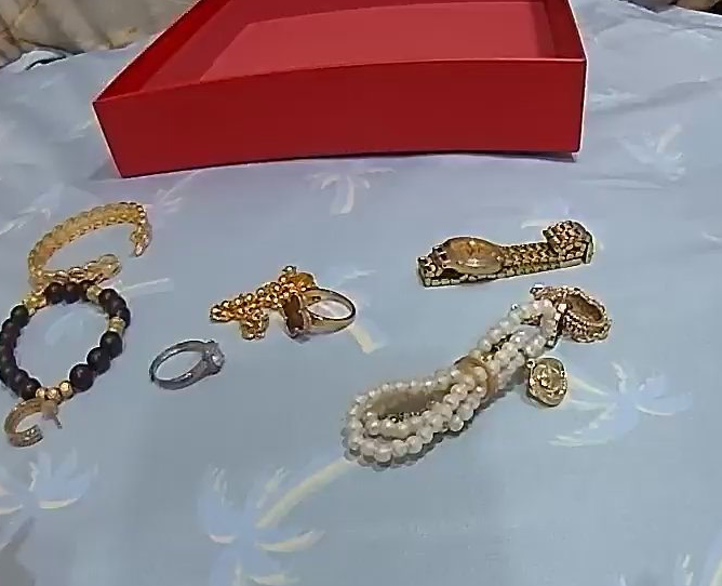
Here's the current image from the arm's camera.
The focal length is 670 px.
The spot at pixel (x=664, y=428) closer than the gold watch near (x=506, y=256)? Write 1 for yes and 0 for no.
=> 1
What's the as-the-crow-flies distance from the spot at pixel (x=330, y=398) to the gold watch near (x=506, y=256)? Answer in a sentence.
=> The estimated distance from the gold watch near (x=506, y=256) to the spot at pixel (x=330, y=398) is 88 mm.
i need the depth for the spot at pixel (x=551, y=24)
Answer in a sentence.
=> Along the camera's viewing axis, the spot at pixel (x=551, y=24) is 414 mm out.
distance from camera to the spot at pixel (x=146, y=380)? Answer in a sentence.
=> The distance from the camera to the spot at pixel (x=146, y=380) is 207 mm.
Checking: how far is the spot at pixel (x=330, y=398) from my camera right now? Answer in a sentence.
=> The distance from the camera to the spot at pixel (x=330, y=398) is 191 mm.
